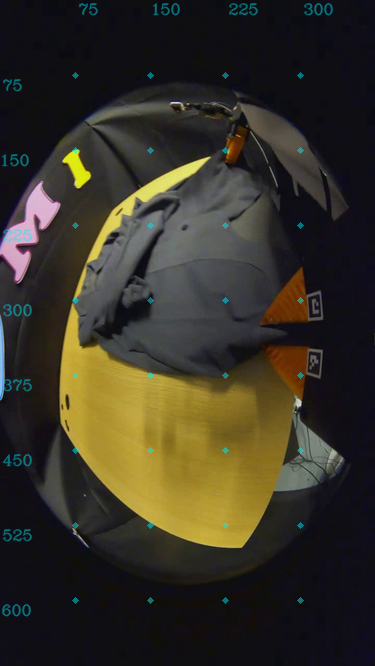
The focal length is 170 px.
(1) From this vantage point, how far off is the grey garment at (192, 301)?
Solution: ~20.8 centimetres
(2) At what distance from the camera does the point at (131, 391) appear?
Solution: ~24.9 centimetres
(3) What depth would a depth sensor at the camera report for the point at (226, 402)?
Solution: ~17.7 centimetres
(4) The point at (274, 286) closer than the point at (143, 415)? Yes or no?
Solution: Yes
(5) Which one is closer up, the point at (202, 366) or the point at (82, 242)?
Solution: The point at (202, 366)
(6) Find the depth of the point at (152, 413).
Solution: ~22.2 centimetres
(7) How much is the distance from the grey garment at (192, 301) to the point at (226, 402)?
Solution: ~13.2 centimetres
